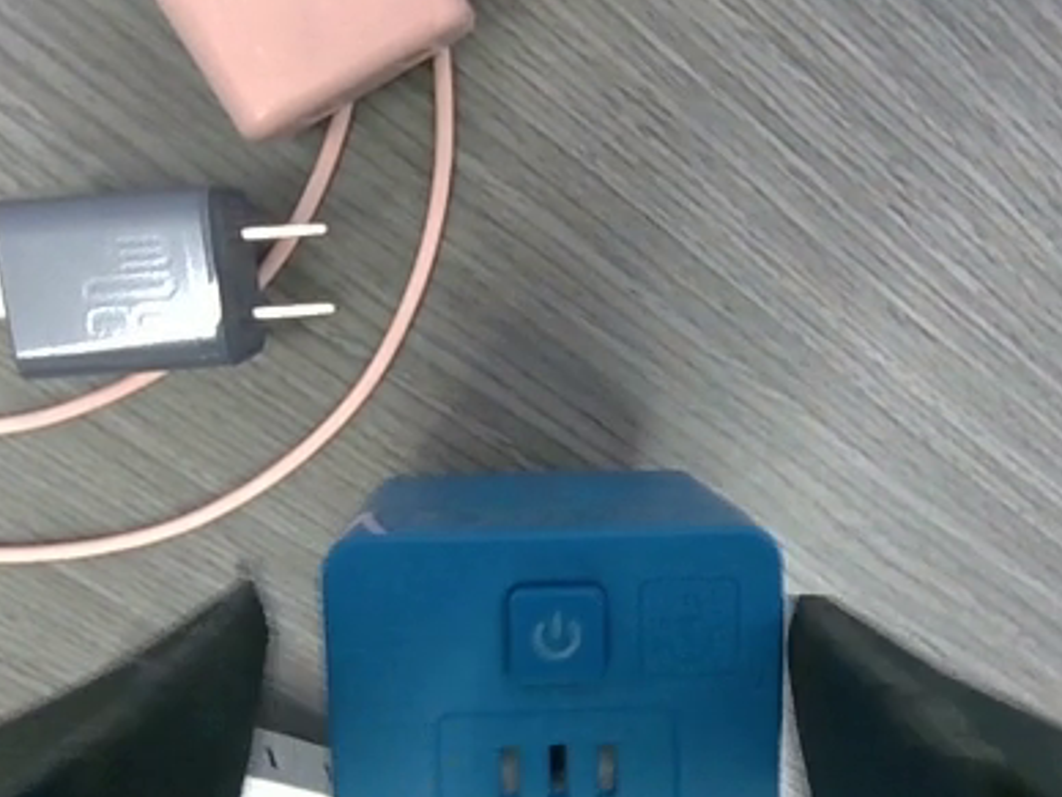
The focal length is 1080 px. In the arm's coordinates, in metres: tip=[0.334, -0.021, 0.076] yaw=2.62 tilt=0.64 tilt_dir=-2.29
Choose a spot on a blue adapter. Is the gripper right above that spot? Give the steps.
Blue adapter: at (554, 644)
Going straight down, the gripper lands at: (536, 619)
Offset right in the image ~ -0.001 m
Offset up in the image ~ 0.008 m (measured in the arm's xy plane; from this camera angle, the point appears below the landing spot)
Image right, in the arm's axes = (cos(yaw), sin(yaw)) = (cos(2.62), sin(2.62)) = (-0.867, 0.498)
Image up, in the arm's axes = (-sin(yaw), cos(yaw)) = (-0.498, -0.867)
Move = offset right * image right + offset up * image up = -0.001 * (-0.867, 0.498) + 0.008 * (-0.498, -0.867) = (-0.003, -0.007) m
Target = tip + move = (0.334, -0.021) + (-0.003, -0.007) = (0.331, -0.028) m
Distance to move = sqrt((-0.003)**2 + (-0.007)**2) = 0.008 m
Lined up (within 0.02 m)? 0.008 < 0.02, so yes
